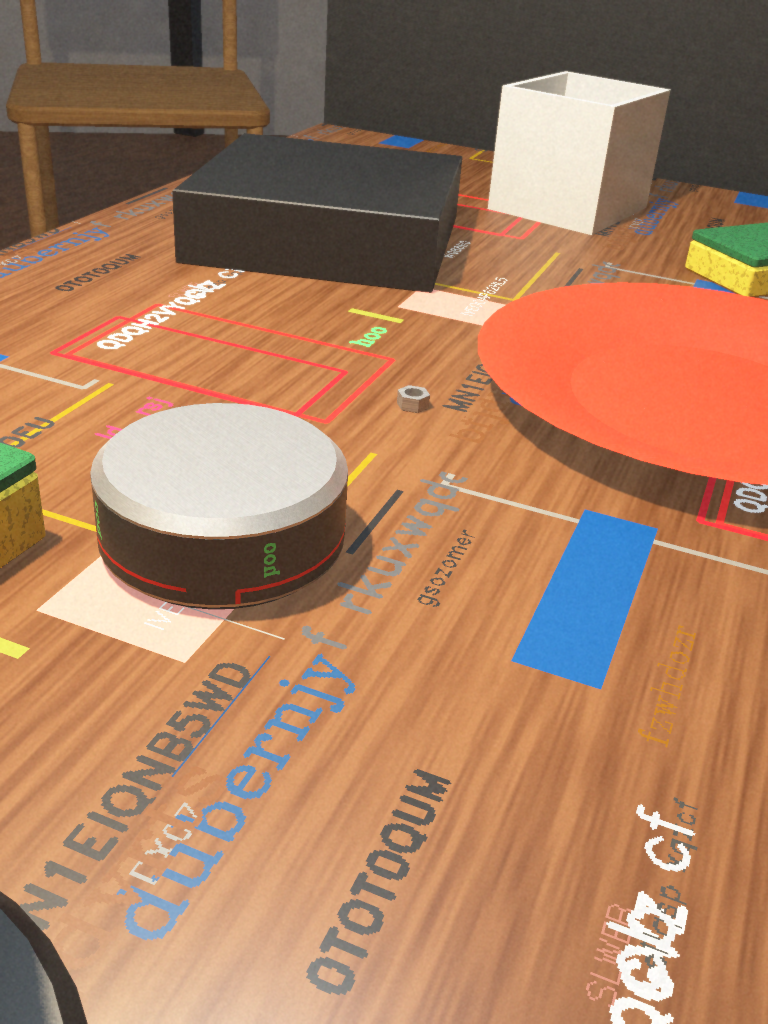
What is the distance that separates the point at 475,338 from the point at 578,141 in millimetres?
227

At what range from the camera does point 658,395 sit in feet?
1.556

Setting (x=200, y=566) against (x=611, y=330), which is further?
(x=611, y=330)

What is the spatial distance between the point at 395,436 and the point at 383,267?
0.179 meters

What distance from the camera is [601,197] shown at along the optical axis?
0.685 metres

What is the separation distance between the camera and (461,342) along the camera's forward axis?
0.522m

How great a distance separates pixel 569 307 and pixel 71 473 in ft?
0.901

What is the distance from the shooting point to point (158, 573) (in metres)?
0.316

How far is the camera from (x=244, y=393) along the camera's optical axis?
457mm

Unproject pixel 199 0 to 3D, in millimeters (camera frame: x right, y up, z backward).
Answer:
(-598, 1659, -3292)

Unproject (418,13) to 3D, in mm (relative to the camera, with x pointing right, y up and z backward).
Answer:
(30, 433, -882)

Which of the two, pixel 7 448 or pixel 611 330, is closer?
pixel 7 448

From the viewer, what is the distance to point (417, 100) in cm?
91.8

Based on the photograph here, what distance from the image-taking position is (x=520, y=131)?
693 mm

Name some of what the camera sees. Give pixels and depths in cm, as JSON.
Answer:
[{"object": "nut", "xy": [413, 399], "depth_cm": 44.8}, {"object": "box", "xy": [320, 211], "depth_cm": 56.4}]

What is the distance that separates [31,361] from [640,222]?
45.4cm

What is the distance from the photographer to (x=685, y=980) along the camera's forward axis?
226mm

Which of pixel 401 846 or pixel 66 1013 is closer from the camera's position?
pixel 66 1013
